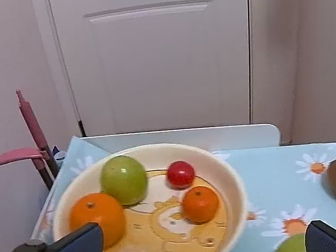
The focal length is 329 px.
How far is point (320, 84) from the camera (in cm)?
102.8
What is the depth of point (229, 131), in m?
0.417
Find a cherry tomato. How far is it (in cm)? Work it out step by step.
Pixel: (181, 174)
Endpoints: (166, 175), (195, 175)
Apparent span = 195 - 166 = 29 px
Real span ≈ 3.3 cm
Depth = focal length · real span / apparent span = 329 · 3.3 / 29 = 37.4 cm
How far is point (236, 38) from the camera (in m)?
1.200
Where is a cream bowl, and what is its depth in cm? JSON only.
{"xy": [233, 190], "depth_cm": 33.9}
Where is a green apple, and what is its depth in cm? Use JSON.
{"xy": [124, 179], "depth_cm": 33.5}
